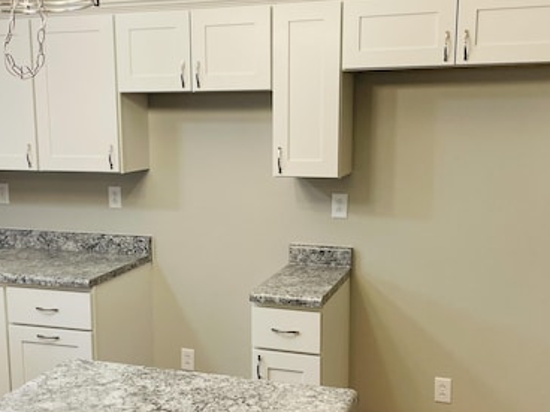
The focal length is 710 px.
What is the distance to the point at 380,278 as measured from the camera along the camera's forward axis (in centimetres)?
342

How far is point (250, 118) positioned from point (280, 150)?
1.29 ft

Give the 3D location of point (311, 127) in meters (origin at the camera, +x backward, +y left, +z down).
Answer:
(-3.13, -0.16, -0.34)

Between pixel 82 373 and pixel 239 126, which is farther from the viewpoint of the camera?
pixel 239 126

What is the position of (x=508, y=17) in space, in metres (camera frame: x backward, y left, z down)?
(-2.89, -0.92, -0.74)

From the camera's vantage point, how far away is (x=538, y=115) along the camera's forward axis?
315 cm

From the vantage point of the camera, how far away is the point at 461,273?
3319 mm

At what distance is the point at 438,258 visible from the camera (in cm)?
334

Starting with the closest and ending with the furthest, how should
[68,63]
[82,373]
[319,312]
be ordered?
[82,373] → [319,312] → [68,63]

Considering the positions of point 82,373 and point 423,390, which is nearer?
point 82,373

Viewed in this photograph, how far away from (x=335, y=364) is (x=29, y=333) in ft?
4.77

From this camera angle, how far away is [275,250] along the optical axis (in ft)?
11.6

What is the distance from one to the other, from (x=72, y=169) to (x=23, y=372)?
3.37 feet

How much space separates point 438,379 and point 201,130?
5.54ft

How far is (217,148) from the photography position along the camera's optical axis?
3.58 meters

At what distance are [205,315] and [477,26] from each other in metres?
1.93

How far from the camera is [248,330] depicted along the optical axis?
3664mm

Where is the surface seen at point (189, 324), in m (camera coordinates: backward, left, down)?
(-3.75, 0.46, 0.64)

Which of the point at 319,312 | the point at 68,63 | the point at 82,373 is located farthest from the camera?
the point at 68,63

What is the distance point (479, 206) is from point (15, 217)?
2.48m

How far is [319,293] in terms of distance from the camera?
297 cm

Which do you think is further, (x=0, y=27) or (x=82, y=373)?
(x=0, y=27)

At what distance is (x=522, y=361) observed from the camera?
3298mm
